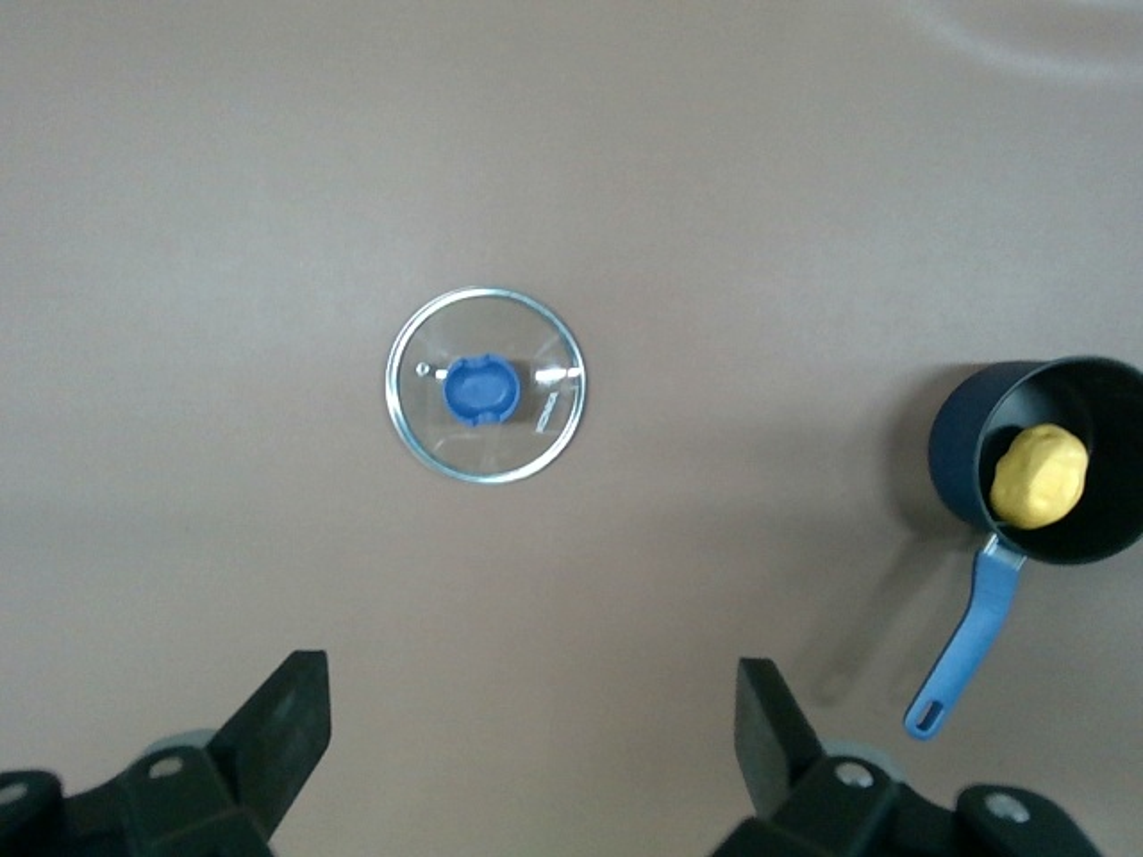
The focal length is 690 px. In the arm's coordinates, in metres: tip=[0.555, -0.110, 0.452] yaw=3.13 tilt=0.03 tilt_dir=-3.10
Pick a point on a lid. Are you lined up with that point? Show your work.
Lid: at (486, 379)
Spot straight below the gripper: (551, 461)
Error right in the image ~ -0.051 m
Error up in the image ~ 0.074 m
Image right, in the arm's axes = (cos(yaw), sin(yaw)) = (cos(3.13), sin(3.13)) = (-1.000, 0.012)
Image up, in the arm's axes = (-sin(yaw), cos(yaw)) = (-0.012, -1.000)
Move = error right * image right + error up * image up = -0.051 * (-1.000, 0.012) + 0.074 * (-0.012, -1.000) = (0.050, -0.075) m
Target = tip + move = (0.555, -0.110) + (0.050, -0.075) = (0.605, -0.185) m
Distance to move = sqrt(0.050**2 + (-0.075)**2) = 0.090 m
Lined up (within 0.02 m)? 0.090 >= 0.02, so no
